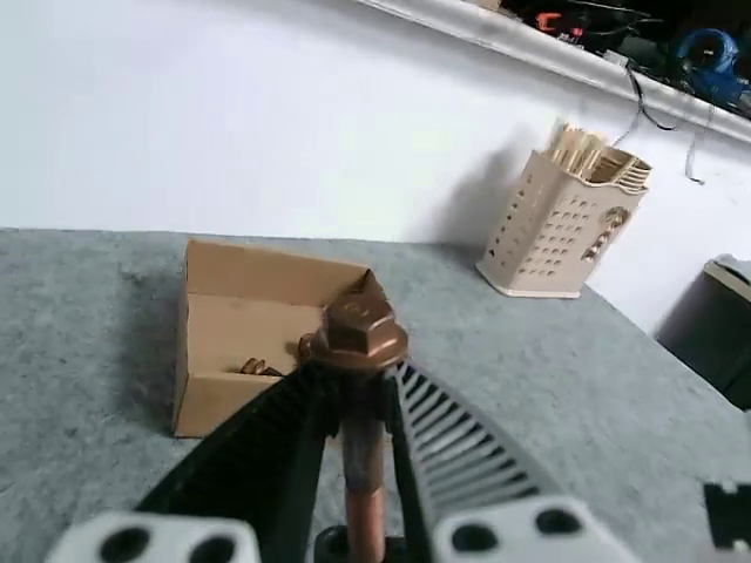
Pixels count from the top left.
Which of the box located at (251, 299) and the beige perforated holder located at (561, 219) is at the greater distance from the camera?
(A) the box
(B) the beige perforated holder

B

